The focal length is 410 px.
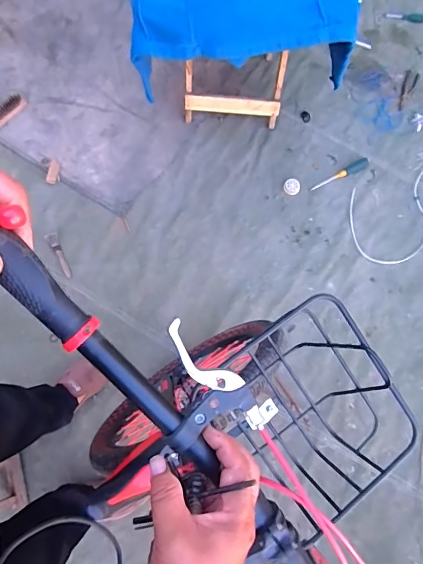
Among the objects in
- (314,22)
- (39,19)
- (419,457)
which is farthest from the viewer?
(39,19)

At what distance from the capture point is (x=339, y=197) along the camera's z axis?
4.336ft

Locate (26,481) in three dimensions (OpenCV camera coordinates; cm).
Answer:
(-50.0, 53.8, 110.1)

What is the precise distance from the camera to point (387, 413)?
1151mm

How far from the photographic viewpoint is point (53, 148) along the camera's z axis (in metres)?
1.395

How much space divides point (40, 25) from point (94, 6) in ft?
0.660

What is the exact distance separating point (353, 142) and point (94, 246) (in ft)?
2.974

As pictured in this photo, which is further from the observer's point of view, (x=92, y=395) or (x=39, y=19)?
(x=39, y=19)

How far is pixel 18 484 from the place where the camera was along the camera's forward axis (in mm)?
1094

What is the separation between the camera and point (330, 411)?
1.181 metres

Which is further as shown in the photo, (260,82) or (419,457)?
(260,82)

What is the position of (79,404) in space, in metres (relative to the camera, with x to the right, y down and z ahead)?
(-0.358, 0.332, 1.108)

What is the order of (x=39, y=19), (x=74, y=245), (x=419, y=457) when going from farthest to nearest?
(x=39, y=19), (x=74, y=245), (x=419, y=457)

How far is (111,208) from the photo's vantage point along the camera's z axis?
1333 millimetres

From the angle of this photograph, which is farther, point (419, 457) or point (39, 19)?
point (39, 19)

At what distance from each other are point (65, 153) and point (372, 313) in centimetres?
111.0

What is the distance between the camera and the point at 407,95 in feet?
4.495

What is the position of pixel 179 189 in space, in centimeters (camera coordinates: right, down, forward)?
(-10.3, -29.4, 132.9)

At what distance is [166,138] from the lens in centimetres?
137.9

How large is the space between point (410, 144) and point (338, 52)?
54.3 cm

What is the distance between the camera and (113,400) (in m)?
1.176

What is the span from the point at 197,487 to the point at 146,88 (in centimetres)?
103.9

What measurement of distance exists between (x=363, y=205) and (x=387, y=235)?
12.3 cm
